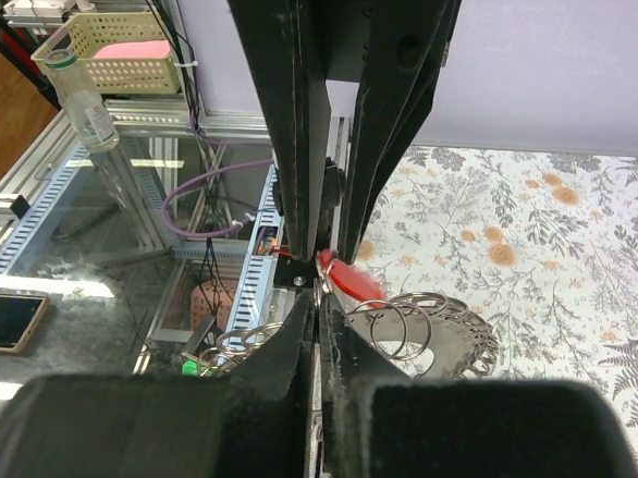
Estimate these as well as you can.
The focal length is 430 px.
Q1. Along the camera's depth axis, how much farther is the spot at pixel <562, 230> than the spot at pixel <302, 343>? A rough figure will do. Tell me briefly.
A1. Estimated 0.54 m.

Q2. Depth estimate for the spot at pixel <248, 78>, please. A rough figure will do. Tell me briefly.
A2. Approximately 0.79 m.

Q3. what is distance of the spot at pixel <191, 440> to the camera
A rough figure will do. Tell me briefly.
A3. Approximately 0.03 m.

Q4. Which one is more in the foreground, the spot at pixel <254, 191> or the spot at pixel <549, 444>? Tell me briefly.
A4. The spot at pixel <549, 444>, it seems.

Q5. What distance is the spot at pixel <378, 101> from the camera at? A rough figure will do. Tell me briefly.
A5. The camera is 0.13 m from the spot at pixel <378, 101>.

